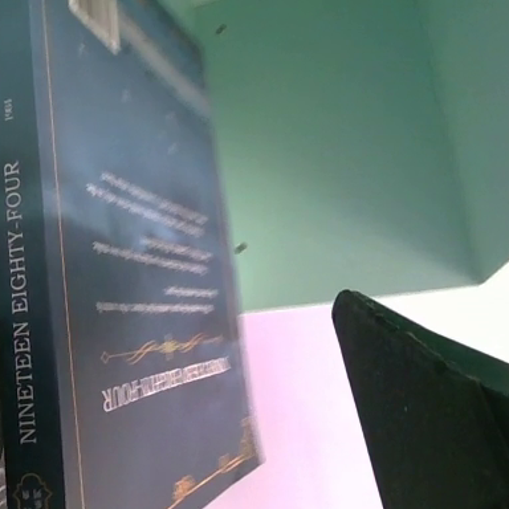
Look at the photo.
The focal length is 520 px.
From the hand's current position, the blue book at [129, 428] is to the left.
